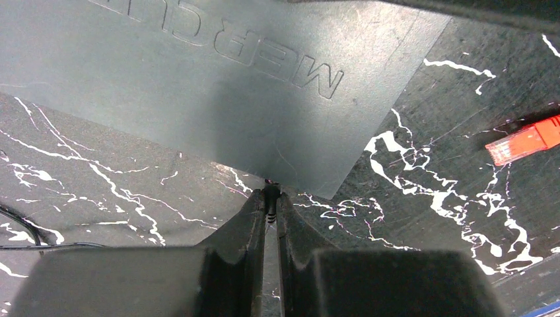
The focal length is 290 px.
Prompt: Roughly how far is the surface at (93, 16) from the surface at (175, 90) in the actual scene? Report lengths in m.
Response: 0.034 m

Prompt: Roughly how far is the surface at (98, 213) from the surface at (372, 82) in the actual scene? Report lengths in m.
Response: 0.166 m

Prompt: Roughly how far is the surface at (333, 92) from the surface at (442, 42) in the actual scene? Report lengths in m.
Response: 0.058 m

Prompt: From this vantage point, how far off is the surface at (442, 42)? Report lengths in m.
Response: 0.122 m

Prompt: Camera-to-surface at (372, 82) range? Report lengths in m.
Response: 0.106 m

Prompt: Depth estimate for the surface at (93, 16), please. Report lengths in m.
Response: 0.092 m

Prompt: How far is the surface at (283, 133) from where the picture was taken? Report lengths in m.
Response: 0.116 m

Prompt: Checking: how far is the surface at (175, 90) from my camera right now? Report lengths in m.
Response: 0.106 m

